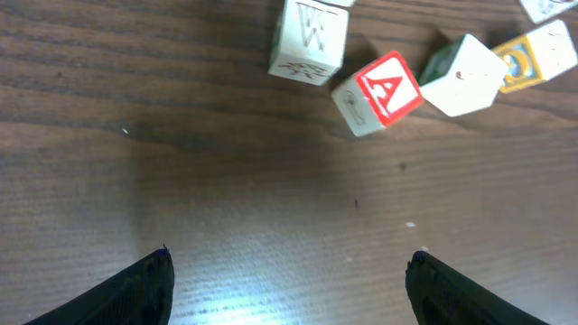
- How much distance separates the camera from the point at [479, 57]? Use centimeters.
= 16.1
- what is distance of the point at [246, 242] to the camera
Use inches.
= 6.0
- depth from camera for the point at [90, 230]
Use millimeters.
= 136
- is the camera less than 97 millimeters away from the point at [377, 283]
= No.
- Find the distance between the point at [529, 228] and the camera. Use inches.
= 8.0
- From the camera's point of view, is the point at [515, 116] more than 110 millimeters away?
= Yes.
